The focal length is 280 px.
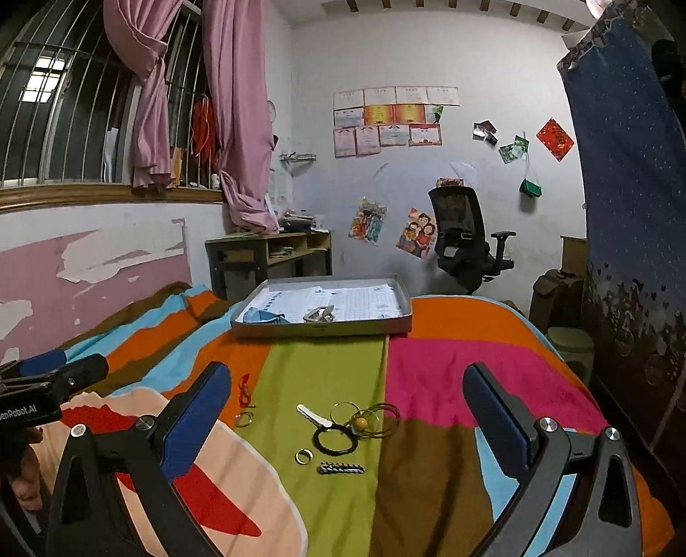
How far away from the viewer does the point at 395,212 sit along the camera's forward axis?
7.451 feet

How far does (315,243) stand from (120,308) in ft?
4.929

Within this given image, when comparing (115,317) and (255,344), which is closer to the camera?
(255,344)

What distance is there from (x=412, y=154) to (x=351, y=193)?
62.7cm

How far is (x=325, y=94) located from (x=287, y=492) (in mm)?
2808

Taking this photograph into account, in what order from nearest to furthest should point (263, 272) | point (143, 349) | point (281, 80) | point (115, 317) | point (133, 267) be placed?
1. point (143, 349)
2. point (115, 317)
3. point (133, 267)
4. point (263, 272)
5. point (281, 80)

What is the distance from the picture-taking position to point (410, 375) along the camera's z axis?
41.0 centimetres

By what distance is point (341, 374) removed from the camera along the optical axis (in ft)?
1.387

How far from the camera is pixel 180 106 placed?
3.645 ft

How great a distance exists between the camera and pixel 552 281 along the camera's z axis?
1153mm

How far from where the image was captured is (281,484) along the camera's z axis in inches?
9.56

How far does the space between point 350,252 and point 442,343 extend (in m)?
2.019

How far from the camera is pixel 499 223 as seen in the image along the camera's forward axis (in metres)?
2.039

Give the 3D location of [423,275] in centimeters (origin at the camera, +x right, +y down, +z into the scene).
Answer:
(68.8, -2.7, 230.2)

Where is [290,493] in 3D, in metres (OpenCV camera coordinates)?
(-0.059, 0.239, 0.235)

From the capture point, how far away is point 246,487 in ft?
0.738

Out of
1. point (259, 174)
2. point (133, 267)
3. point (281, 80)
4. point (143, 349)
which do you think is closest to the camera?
point (143, 349)

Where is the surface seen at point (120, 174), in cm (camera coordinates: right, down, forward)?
(-93.8, -44.5, 81.7)

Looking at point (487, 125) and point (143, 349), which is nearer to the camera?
point (143, 349)

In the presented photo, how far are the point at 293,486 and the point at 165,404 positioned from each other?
10.73 inches

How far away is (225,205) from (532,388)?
1.712 metres

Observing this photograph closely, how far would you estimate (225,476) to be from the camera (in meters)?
0.235
